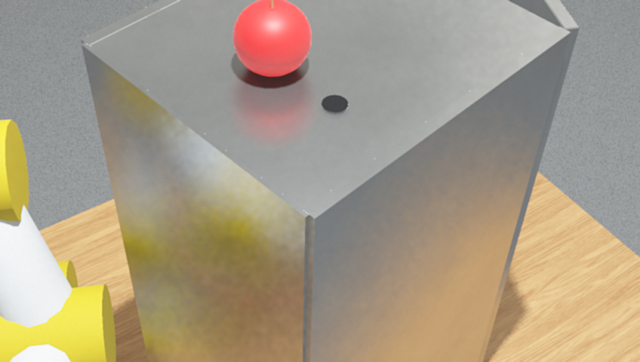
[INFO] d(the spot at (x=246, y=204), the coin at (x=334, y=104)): 4 inches
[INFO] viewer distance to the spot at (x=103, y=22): 112 inches
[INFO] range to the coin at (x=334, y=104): 27 inches
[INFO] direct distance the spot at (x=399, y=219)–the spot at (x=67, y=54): 88 inches
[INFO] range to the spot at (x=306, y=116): 27 inches
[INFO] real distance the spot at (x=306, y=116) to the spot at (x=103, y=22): 92 inches
